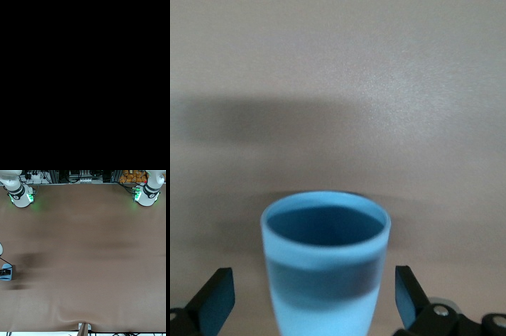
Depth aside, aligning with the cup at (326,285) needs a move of 0.7 cm right and 0.5 cm down.
